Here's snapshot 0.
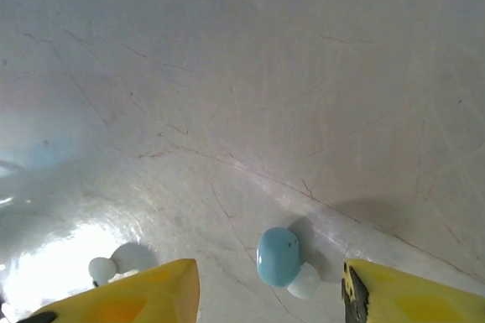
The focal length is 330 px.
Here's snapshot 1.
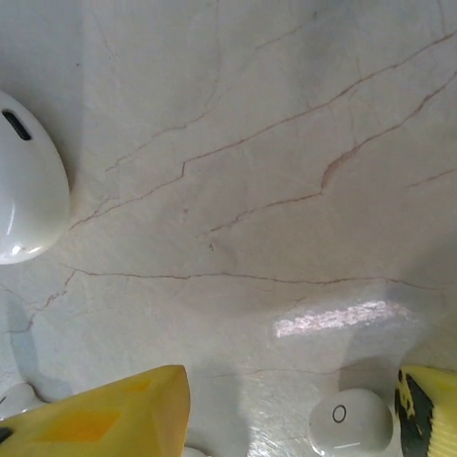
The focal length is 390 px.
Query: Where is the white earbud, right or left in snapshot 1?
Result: Right
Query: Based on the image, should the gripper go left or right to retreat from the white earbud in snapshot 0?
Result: Right
